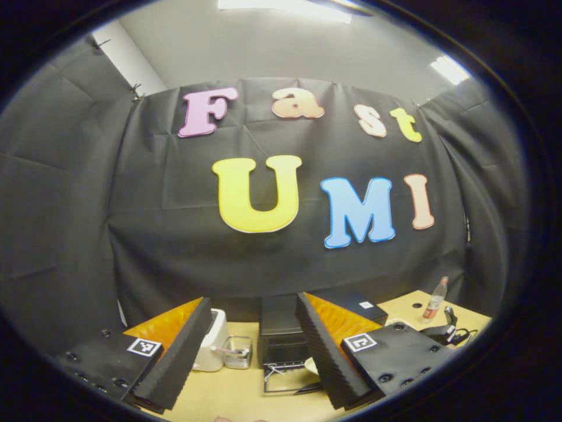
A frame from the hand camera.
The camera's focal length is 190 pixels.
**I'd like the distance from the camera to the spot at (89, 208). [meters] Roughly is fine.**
around 0.44 meters

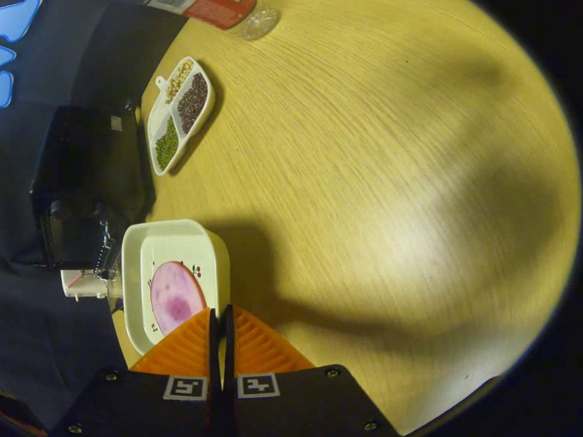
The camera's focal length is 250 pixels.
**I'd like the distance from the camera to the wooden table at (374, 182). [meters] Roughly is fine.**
around 0.13 meters

